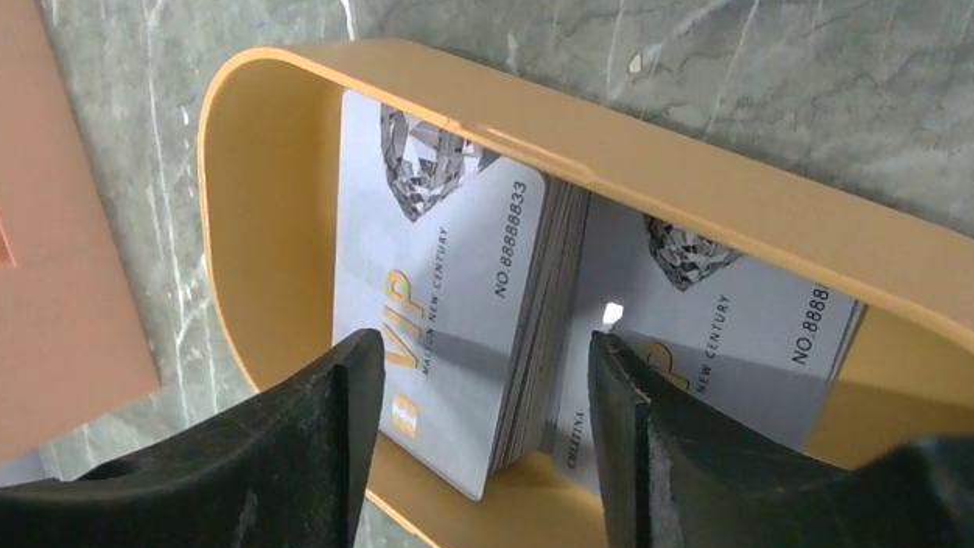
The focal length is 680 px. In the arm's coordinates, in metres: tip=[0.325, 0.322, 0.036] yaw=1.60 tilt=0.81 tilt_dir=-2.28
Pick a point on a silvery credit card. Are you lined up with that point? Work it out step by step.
Silvery credit card: pixel (437, 221)
Going straight down, the gripper lands at: (485, 351)
Offset right in the image ≈ -0.007 m
Offset up in the image ≈ 0.029 m
Image right, in the arm's axes = (cos(yaw), sin(yaw)) = (cos(1.60), sin(1.60)) = (-0.029, 1.000)
Image up, in the arm's axes = (-sin(yaw), cos(yaw)) = (-1.000, -0.029)
Move = offset right × image right + offset up × image up = -0.007 × (-0.029, 1.000) + 0.029 × (-1.000, -0.029) = (-0.029, -0.008) m
Target = tip + move = (0.325, 0.322) + (-0.029, -0.008) = (0.296, 0.314) m
Length of the move = √((-0.029)² + (-0.008)²) = 0.030 m
Lined up (within 0.02 m)? 0.030 ≥ 0.02, so no
